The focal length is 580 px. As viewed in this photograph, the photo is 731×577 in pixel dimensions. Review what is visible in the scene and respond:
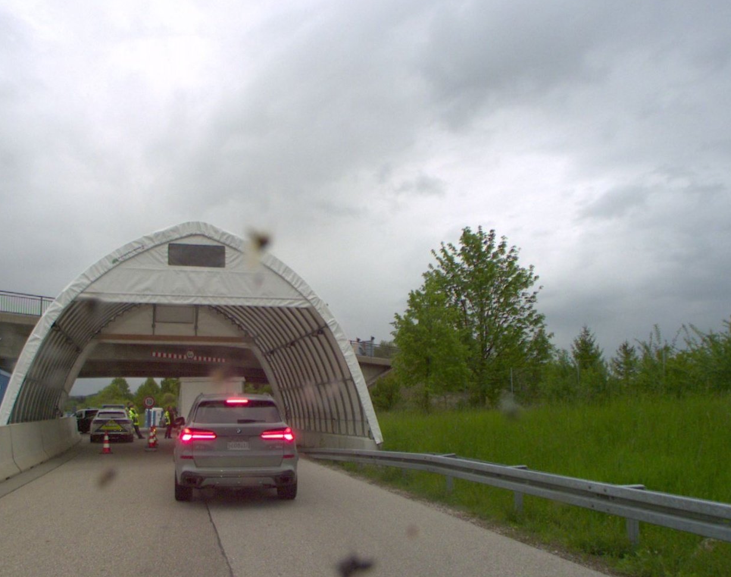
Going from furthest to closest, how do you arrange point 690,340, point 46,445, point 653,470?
point 690,340, point 46,445, point 653,470

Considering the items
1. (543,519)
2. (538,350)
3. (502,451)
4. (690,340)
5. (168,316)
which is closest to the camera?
(543,519)

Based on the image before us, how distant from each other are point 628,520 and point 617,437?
4928 mm

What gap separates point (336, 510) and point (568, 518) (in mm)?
2997

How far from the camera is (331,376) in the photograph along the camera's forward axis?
1955 cm

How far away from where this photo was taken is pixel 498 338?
33.6 meters

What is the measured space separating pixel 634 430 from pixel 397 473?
4.21 m

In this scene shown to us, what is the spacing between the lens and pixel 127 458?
1529 cm

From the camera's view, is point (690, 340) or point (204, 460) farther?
point (690, 340)

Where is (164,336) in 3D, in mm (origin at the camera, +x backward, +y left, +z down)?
(-24625, 8977, 1989)

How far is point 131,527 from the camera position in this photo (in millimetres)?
6425

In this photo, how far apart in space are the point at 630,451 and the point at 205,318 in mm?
19649

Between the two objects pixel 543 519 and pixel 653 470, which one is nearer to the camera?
pixel 543 519

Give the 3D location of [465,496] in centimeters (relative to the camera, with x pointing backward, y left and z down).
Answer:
(-940, -157, 331)

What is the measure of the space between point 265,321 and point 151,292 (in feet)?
25.7

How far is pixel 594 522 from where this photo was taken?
7.51 m

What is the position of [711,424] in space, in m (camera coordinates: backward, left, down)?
(-9.13, -4.75, 1.98)

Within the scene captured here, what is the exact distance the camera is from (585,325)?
63125 mm

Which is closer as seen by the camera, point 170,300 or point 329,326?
point 170,300

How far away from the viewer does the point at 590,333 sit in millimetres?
62716

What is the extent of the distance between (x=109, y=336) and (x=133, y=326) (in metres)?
1.13

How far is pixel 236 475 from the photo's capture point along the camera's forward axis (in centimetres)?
800

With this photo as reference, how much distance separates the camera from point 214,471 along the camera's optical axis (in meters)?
7.93
